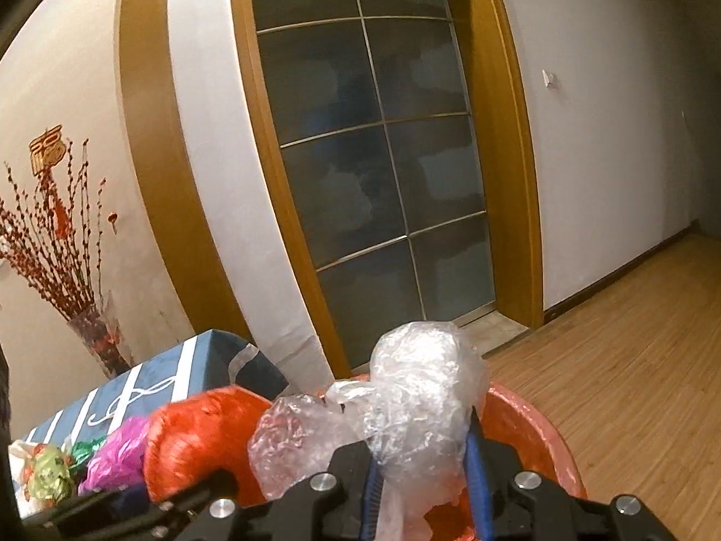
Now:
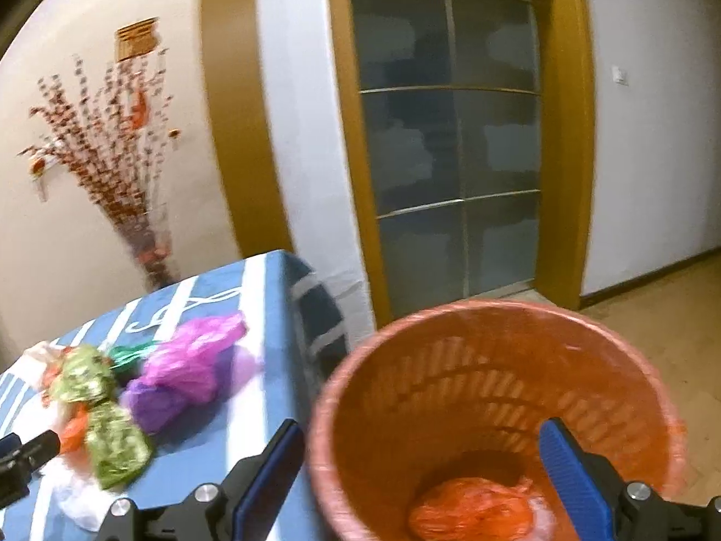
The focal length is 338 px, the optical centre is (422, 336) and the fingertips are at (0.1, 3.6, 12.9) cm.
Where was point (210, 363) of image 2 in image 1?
[134, 466]
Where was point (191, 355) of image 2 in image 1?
[119, 461]
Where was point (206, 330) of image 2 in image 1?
[130, 436]
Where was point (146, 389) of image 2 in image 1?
[89, 492]
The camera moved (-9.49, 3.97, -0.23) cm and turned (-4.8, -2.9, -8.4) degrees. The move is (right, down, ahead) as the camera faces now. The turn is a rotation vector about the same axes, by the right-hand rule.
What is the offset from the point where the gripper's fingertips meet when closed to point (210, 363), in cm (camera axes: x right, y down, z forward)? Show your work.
In image 1: (134, 466)
Lens distortion: too large to triangulate
Estimated depth ≈ 22.8 cm
Right of the camera ≈ -16.7 cm
Down from the camera ≈ 2.1 cm
From the fingertips = (right, down, depth) − fingertips = (-16.7, 2.1, 22.8) − (0.1, 3.6, 12.9) = (-16.8, -1.5, 9.9) cm
If I closed now, would that point be between the fingertips? no
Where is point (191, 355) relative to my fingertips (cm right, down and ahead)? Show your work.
In image 1: (119, 461)
Lens distortion: too large to triangulate
Estimated depth ≈ 21.2 cm
Right of the camera ≈ -17.4 cm
Down from the camera ≈ 1.5 cm
From the fingertips = (right, down, depth) − fingertips = (-17.4, 1.5, 21.2) − (0.1, 3.6, 12.9) = (-17.5, -2.1, 8.3) cm
If I closed now, would that point be between the fingertips? no
